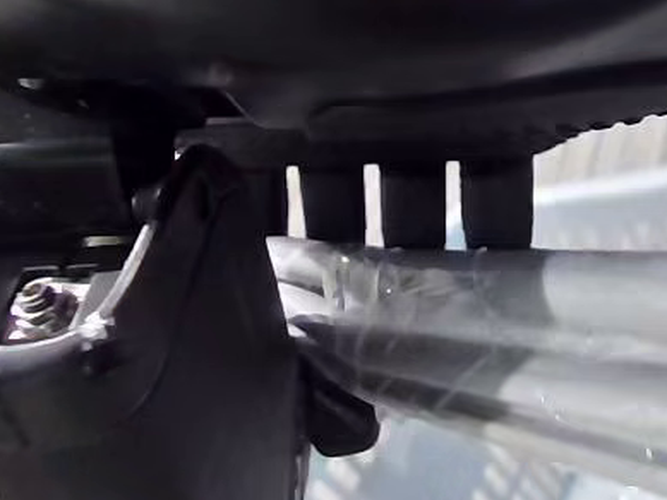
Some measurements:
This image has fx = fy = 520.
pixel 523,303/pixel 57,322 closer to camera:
pixel 57,322
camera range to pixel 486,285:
8 cm
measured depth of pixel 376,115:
6 cm
